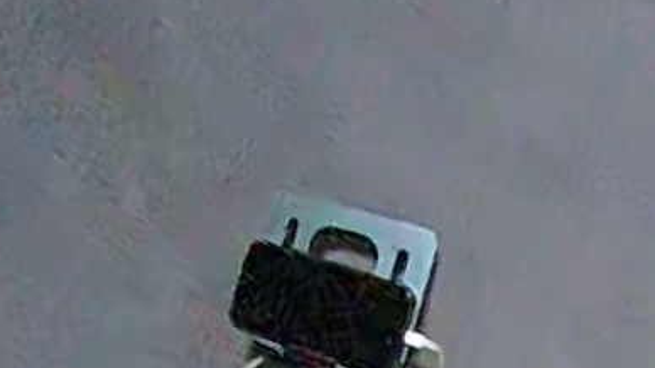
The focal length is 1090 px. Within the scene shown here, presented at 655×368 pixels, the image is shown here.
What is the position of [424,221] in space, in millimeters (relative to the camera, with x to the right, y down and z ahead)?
(79, 31, 872)

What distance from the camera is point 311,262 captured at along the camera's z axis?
0.894m

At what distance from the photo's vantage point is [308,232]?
0.891 metres

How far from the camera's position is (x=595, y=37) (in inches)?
32.75

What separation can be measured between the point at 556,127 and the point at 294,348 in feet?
0.908

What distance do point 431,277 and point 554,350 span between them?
116 millimetres

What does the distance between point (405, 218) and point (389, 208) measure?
0.016m

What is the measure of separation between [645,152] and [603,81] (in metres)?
0.065

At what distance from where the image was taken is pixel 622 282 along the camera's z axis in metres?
0.853

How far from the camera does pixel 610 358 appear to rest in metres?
0.856

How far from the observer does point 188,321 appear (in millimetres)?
1241

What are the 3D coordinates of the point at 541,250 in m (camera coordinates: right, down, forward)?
(0.172, 0.054, 0.864)

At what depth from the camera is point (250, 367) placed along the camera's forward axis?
0.906 m

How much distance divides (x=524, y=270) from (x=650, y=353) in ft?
0.394

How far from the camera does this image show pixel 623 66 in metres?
0.839

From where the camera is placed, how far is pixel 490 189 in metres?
0.865

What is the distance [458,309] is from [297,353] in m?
0.137

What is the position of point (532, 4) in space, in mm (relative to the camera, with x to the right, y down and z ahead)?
(156, -136, 831)
